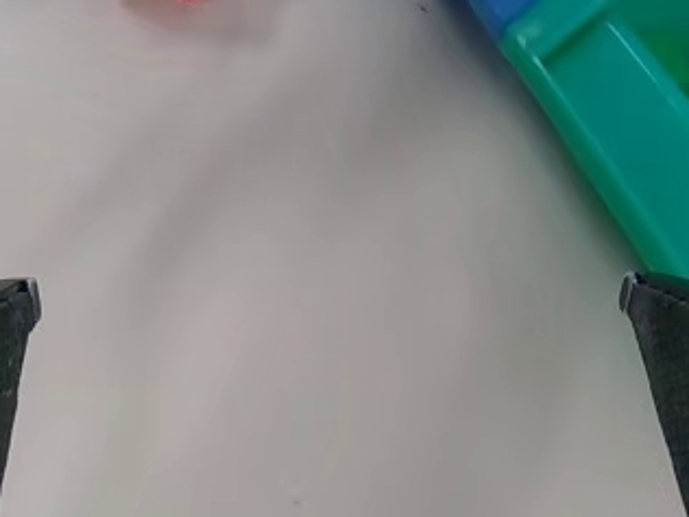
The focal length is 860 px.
Prompt: Estimate the true distance between pixel 661,332 and pixel 53,260. (in mm) Format: JSON
Response: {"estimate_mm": 172}

Prompt: Tell me the distance from the viewpoint to pixel 661,332. (in mm) Format: JSON
Response: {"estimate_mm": 97}

Prompt: When you look at this picture and think about how far things are from the camera, which would you say is nearer, pixel 343,361 or pixel 149,164? Format: JSON
Response: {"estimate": "pixel 343,361"}

Prompt: Camera-to-pixel 539,33 range? (in mm) Format: JSON
Response: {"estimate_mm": 243}

